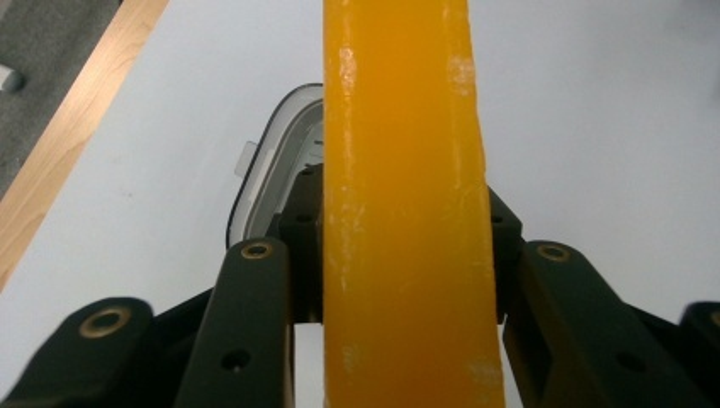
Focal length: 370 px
Question: From the block at pixel [406, 213], how far is the spot at pixel [155, 337]? Give it in centimetres. Reply in plain English.
Answer: The Euclidean distance from the block at pixel [406, 213] to the spot at pixel [155, 337] measures 5.0 centimeters.

Question: Check whether the dish at pixel [255, 170] lies at a greater depth than the spot at pixel [355, 189]. (yes/no)
Answer: yes

Question: What is the distance between the dish at pixel [255, 170] and the spot at pixel [330, 223], measured point to point? Give it in centimetres. Reply in plain English.
Answer: Straight-line distance, the dish at pixel [255, 170] to the spot at pixel [330, 223]: 14.1 centimeters.

Question: Based on this photo, what's the distance between the spot at pixel [578, 67] and the spot at pixel [355, 189]? Give it in centimetres. Reply in plain English.
Answer: The direct distance between the spot at pixel [578, 67] and the spot at pixel [355, 189] works out to 25.6 centimeters.

Question: What is the distance between the camera and the block at pixel [406, 213]? Give it in centimetres. Reply in plain English.
Answer: The photo places the block at pixel [406, 213] at a depth of 7.3 centimeters.

Question: Estimate the distance from the camera to the spot at pixel [527, 124]. Give it in centimetres. Reply in plain English.
Answer: Seen from the camera, the spot at pixel [527, 124] lies at a depth of 25.0 centimeters.

